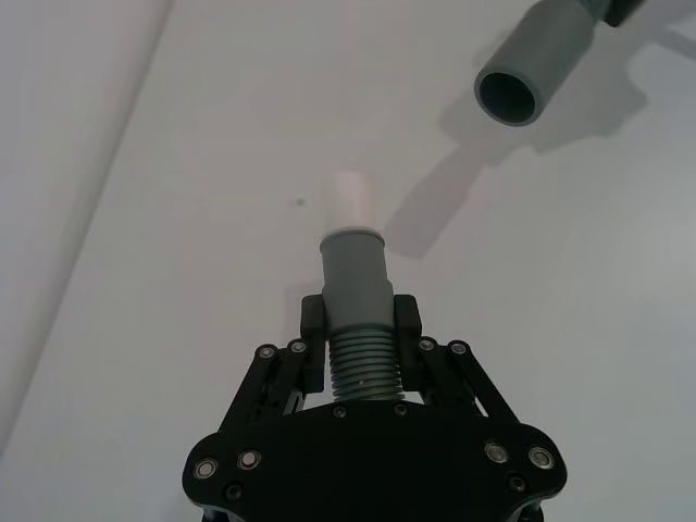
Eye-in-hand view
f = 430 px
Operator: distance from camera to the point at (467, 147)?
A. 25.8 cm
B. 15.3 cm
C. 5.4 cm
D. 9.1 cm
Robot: A. 25.8 cm
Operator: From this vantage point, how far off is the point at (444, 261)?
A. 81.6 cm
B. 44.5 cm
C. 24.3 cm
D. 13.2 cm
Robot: C. 24.3 cm
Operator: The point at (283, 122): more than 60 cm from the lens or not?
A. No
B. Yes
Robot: A. No
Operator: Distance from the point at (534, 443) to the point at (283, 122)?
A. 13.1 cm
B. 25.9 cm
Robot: B. 25.9 cm
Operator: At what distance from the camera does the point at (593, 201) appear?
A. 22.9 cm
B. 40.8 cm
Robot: A. 22.9 cm
